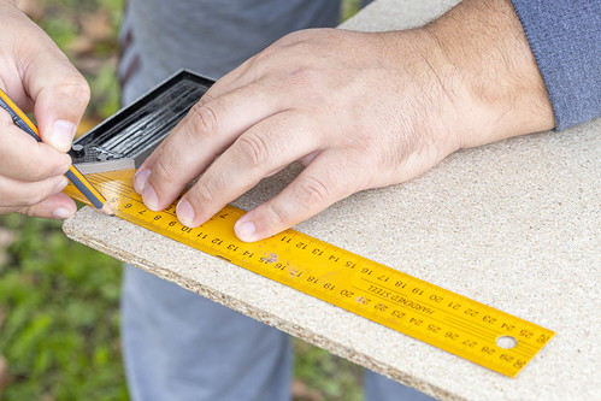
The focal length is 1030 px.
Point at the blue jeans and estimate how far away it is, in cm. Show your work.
Position in the image: (208, 349)
Endpoints: (122, 325), (430, 397)
Span in pixels = √((430 - 122)² + (397 - 325)²) = 316 px
Real span ≈ 33.1 cm
Distance = focal length × real span / span in pixels = 1030 × 33.1 / 316 = 107.9 cm
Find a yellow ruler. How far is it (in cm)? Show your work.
Position in the image: (345, 282)
Endpoints: (70, 188), (536, 351)
Span in pixels = √((536 - 70)² + (351 - 188)²) = 494 px
Real span ≈ 27.5 cm
Distance = focal length × real span / span in pixels = 1030 × 27.5 / 494 = 57.3 cm
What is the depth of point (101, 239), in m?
0.61
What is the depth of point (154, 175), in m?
0.63
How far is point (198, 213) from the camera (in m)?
0.62
